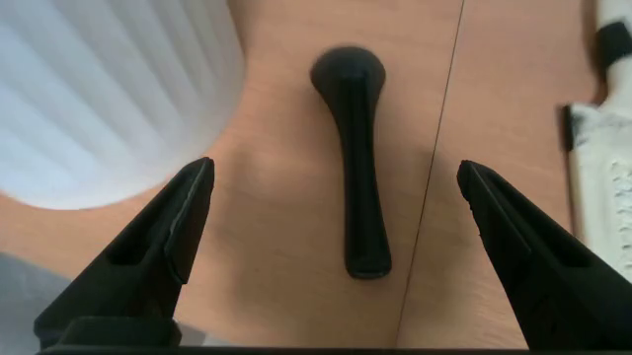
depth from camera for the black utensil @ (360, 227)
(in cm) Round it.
14cm
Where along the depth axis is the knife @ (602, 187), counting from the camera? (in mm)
157mm
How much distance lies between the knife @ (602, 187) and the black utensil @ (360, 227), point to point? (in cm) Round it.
12cm
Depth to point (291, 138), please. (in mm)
176mm
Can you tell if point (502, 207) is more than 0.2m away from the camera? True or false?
False
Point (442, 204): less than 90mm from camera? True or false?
False
